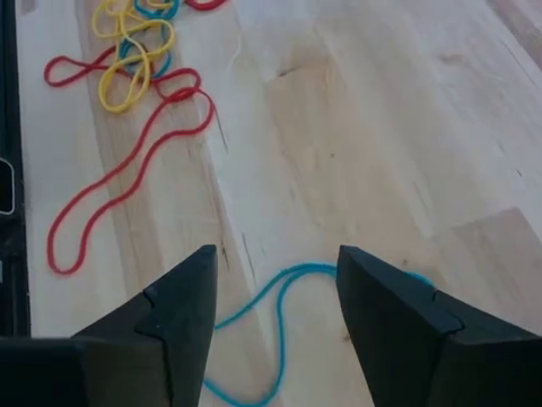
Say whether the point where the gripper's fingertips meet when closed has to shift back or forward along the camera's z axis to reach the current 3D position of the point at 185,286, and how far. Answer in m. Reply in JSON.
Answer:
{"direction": "back", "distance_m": 0.033}

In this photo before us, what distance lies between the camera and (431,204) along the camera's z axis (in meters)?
0.185

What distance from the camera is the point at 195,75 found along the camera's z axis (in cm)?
24.5

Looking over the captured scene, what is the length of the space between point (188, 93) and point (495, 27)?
0.596ft

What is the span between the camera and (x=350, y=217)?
0.631ft

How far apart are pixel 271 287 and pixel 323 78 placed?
0.411 ft

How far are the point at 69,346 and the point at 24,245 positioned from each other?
25.2 cm

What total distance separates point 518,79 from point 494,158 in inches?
1.80

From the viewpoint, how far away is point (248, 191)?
21.0cm

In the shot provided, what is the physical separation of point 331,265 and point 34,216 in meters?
0.201

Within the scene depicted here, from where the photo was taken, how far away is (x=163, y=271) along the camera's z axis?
208 millimetres

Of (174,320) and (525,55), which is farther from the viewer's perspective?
(525,55)

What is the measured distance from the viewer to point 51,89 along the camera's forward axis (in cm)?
27.7

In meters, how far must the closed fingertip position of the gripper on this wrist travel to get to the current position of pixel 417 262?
0.095

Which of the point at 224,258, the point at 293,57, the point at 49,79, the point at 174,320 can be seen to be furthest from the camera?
the point at 49,79

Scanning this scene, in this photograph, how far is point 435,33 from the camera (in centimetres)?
21.2

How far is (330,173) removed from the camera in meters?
0.202

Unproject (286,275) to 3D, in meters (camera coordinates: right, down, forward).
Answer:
(0.008, 0.037, 0.191)

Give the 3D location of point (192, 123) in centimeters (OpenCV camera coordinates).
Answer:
(-5.1, -5.1, 23.4)

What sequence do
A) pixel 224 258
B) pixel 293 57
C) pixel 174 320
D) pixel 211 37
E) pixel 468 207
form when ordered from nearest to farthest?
1. pixel 174 320
2. pixel 468 207
3. pixel 224 258
4. pixel 293 57
5. pixel 211 37

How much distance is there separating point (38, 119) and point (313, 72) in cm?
20.8

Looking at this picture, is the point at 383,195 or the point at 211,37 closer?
the point at 383,195

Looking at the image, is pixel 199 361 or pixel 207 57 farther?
pixel 207 57

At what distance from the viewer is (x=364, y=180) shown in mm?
196

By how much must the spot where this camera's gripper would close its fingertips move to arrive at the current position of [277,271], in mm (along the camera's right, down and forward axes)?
(-1, 17, 83)

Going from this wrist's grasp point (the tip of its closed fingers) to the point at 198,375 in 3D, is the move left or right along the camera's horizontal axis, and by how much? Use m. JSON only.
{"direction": "left", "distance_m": 0.021}

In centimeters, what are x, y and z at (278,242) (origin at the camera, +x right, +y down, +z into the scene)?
(0.4, 2.1, 19.7)
